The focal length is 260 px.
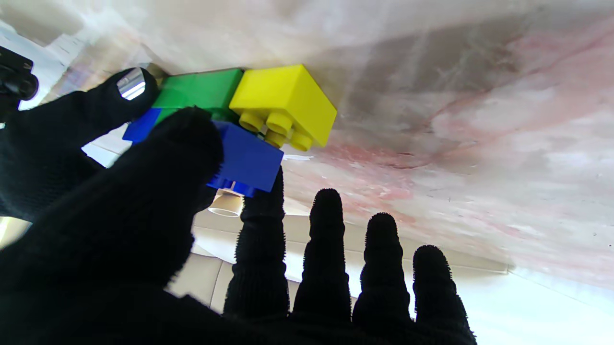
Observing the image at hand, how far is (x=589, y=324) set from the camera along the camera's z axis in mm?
335

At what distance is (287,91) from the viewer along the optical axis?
98mm

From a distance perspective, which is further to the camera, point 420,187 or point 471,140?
point 420,187

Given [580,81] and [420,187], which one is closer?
[580,81]

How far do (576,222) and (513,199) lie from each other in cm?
4.7

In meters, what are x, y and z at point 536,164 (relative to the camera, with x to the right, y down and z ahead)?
(0.104, -0.006, 0.120)

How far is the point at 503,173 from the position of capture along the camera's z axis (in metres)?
0.137

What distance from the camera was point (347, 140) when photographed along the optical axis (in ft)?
0.509

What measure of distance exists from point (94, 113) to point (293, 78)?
10.3cm

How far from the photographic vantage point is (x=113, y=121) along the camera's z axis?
0.132 m

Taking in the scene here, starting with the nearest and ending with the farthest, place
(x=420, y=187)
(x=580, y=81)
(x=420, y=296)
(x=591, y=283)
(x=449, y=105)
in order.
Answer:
1. (x=580, y=81)
2. (x=449, y=105)
3. (x=420, y=296)
4. (x=420, y=187)
5. (x=591, y=283)

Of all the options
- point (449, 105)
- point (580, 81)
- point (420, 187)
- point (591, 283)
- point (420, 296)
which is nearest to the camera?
point (580, 81)

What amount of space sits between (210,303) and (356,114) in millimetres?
631

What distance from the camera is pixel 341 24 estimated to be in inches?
3.13

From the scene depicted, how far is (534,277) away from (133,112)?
0.519 metres

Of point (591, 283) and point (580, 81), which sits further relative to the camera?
point (591, 283)

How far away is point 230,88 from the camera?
4.44 inches

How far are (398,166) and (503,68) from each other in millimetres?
97

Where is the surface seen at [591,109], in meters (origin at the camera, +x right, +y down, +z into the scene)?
(0.088, -0.021, 0.080)

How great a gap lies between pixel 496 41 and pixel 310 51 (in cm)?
5.7

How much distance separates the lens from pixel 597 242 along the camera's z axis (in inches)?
7.33

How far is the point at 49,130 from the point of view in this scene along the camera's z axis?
0.402 ft

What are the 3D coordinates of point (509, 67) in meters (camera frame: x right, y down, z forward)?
(0.058, -0.032, 0.075)
